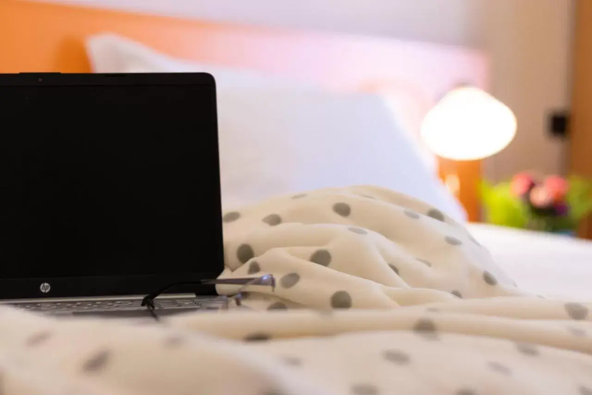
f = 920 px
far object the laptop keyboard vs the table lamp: the table lamp
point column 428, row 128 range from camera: 6.6 ft
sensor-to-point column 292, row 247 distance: 3.6 ft
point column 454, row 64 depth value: 7.1 ft
